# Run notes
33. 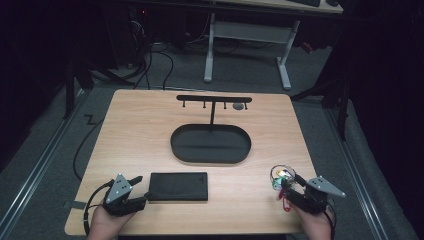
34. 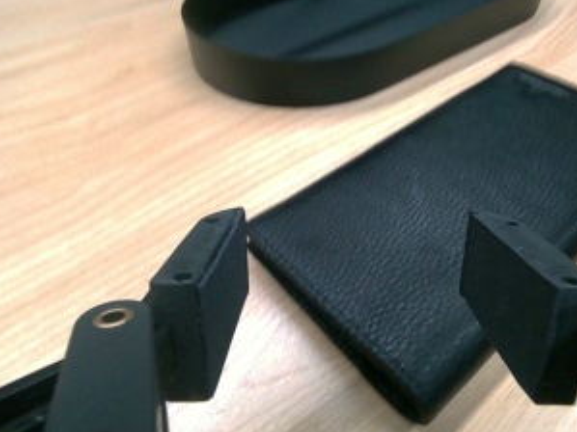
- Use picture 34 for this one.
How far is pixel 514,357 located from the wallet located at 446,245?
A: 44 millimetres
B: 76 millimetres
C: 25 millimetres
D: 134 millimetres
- B
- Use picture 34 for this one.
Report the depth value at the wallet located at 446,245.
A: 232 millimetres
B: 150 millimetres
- B
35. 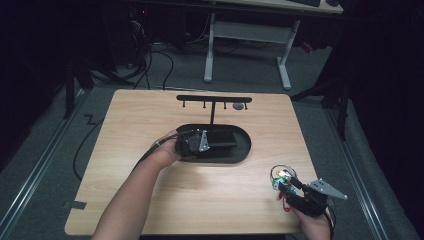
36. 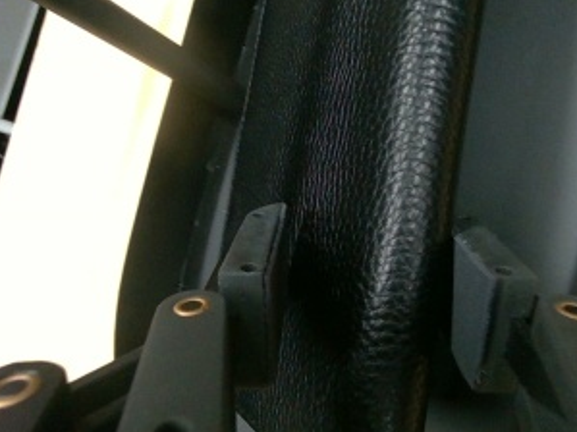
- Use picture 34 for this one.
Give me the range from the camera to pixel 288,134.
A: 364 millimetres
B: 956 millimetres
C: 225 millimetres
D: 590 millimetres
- C
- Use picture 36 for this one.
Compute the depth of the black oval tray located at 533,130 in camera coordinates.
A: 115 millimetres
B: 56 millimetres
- A
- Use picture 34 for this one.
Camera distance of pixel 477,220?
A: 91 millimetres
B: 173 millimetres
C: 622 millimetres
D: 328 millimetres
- A
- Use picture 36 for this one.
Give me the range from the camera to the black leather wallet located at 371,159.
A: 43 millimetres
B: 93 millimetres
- B
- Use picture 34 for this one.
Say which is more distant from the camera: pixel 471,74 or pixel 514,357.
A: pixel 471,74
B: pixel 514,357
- A
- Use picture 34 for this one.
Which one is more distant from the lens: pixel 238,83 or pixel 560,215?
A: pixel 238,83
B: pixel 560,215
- A
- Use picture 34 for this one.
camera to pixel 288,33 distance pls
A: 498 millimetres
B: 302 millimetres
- B
